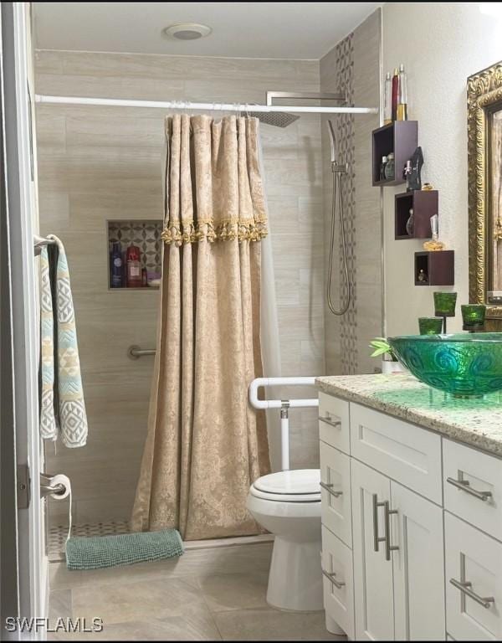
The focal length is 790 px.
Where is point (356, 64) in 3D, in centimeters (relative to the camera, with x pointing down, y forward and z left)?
(-114, 350, -47)

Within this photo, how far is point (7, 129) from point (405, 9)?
2264mm

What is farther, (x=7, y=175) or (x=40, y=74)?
(x=40, y=74)

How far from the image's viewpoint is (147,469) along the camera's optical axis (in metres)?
3.26

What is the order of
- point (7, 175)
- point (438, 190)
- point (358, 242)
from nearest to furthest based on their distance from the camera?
point (7, 175), point (438, 190), point (358, 242)

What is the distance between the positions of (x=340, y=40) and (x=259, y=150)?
2.45 feet

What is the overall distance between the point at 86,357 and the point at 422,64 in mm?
1964

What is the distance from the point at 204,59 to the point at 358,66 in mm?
788

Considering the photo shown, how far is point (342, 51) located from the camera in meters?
3.64

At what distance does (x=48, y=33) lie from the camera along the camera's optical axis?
3.42 metres

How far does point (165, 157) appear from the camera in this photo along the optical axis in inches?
129

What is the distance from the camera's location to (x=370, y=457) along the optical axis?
210cm

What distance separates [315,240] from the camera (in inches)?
157

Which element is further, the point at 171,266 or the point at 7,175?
the point at 171,266

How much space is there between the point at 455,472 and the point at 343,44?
8.30 feet

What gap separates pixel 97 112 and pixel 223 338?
4.19 feet

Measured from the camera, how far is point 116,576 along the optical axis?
3.01m

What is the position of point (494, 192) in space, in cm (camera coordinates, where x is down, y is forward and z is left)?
(-40, 246, -76)

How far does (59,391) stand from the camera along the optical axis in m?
2.08

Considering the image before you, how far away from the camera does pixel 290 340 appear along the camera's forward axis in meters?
3.95

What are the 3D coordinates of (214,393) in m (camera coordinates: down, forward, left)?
(0.30, 3.27, 0.15)

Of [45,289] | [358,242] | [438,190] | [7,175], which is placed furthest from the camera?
[358,242]

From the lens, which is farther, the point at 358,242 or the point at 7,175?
the point at 358,242
